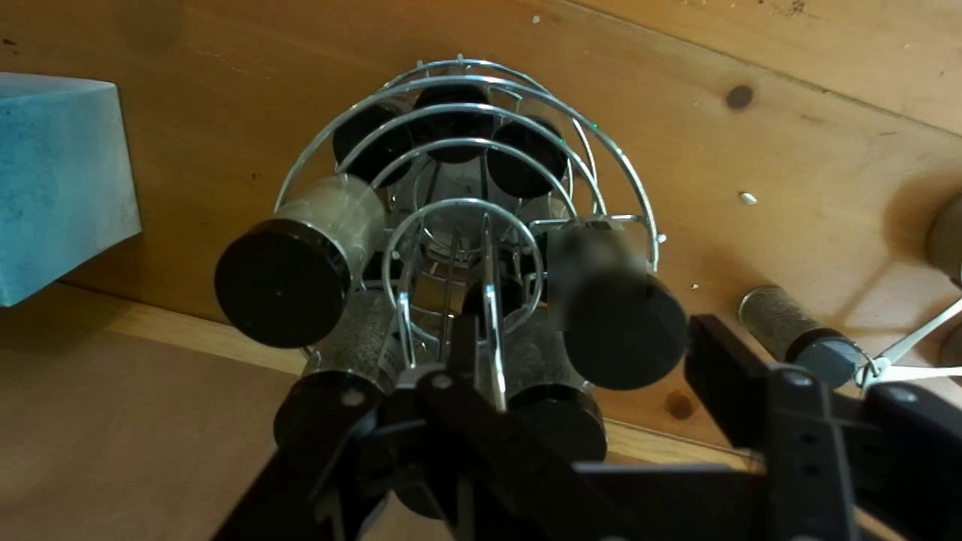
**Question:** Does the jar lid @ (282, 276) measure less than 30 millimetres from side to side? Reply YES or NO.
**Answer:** NO

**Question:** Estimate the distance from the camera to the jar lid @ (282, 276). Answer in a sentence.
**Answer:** From the lens, the jar lid @ (282, 276) is about 182 millimetres away.

